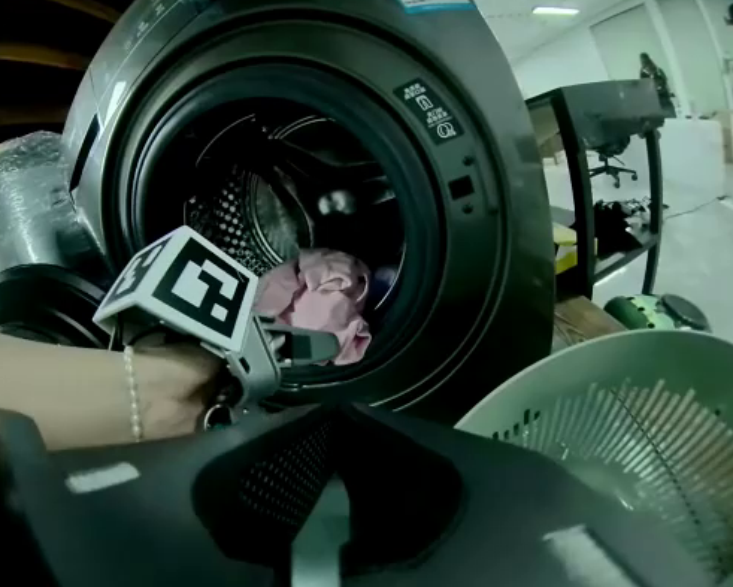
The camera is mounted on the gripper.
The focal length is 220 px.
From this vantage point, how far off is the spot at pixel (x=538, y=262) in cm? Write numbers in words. Twenty centimetres.
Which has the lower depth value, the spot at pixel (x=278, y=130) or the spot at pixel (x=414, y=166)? The spot at pixel (x=414, y=166).
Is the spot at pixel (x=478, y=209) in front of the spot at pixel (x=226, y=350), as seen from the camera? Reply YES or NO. NO.
